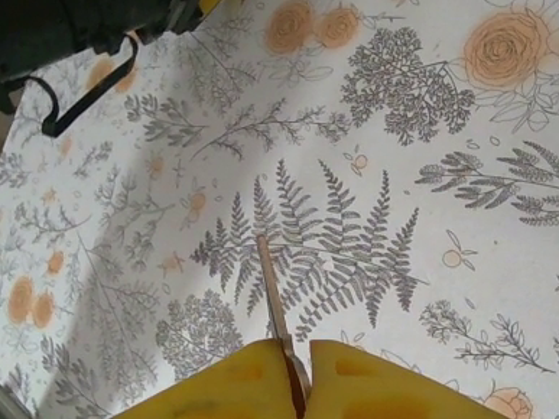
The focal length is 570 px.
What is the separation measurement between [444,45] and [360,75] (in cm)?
5.1

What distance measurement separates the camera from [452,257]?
261 mm

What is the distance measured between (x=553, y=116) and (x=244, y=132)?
0.619ft

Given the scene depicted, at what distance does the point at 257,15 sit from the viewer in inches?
15.10

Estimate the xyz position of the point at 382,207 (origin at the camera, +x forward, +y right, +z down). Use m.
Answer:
(0.290, 0.053, -0.001)

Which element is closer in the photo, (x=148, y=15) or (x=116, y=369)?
(x=148, y=15)

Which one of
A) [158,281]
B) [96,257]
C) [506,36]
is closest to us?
[506,36]

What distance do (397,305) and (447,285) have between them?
1.04 inches

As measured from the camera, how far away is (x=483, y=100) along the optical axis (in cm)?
26.6

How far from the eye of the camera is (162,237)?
1.294 feet

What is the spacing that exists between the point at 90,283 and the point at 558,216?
334mm

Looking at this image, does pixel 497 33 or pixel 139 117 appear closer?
pixel 497 33

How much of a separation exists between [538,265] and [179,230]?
23.0 centimetres

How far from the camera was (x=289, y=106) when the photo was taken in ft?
1.134

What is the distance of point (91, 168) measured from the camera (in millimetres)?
472

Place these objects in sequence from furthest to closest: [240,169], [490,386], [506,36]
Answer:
[240,169] > [506,36] > [490,386]

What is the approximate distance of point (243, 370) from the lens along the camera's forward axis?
0.272ft

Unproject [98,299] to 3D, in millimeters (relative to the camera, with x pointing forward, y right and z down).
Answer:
(424, -133, 66)

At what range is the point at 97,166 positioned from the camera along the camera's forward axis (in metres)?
0.468

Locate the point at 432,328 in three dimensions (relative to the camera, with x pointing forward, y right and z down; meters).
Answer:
(0.260, 0.070, 0.054)

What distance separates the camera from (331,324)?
294mm

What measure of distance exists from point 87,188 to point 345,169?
25.3 centimetres

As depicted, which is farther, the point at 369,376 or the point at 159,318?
the point at 159,318
